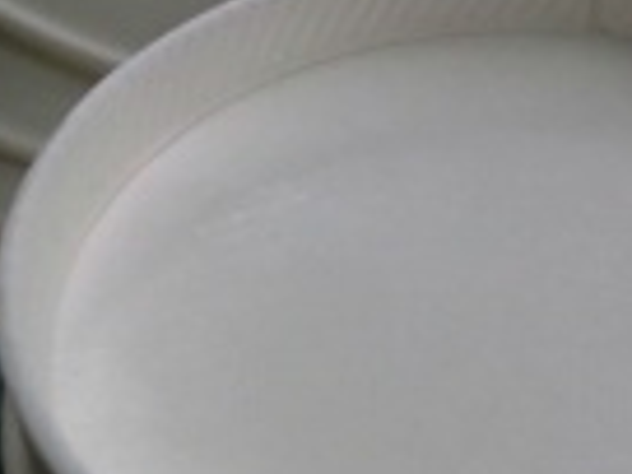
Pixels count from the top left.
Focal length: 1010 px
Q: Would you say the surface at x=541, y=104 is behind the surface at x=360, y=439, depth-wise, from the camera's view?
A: yes
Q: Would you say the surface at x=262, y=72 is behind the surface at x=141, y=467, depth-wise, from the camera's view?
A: yes
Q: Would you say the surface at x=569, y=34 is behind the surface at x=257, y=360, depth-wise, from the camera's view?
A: yes
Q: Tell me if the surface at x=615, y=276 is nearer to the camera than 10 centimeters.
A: yes
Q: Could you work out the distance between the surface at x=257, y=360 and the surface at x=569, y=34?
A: Straight line: 5.6 centimeters.
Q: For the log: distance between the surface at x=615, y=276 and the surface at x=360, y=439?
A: Close to 2.6 centimeters.
